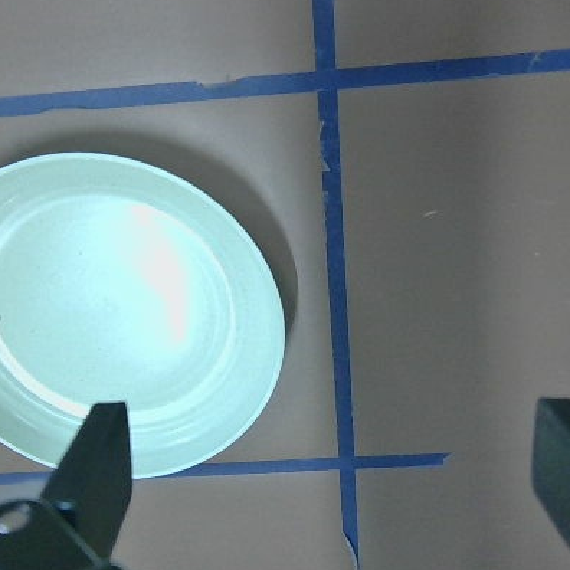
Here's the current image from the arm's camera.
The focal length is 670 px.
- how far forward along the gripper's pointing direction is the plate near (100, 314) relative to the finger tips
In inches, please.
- Still 8.3 inches.
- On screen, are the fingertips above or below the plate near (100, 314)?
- In the shot, the fingertips are below the plate near (100, 314).
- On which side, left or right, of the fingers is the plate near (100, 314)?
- Easy: left.
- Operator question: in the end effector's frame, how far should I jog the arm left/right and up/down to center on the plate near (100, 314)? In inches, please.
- Go 4.6 inches left and 1.6 inches down.
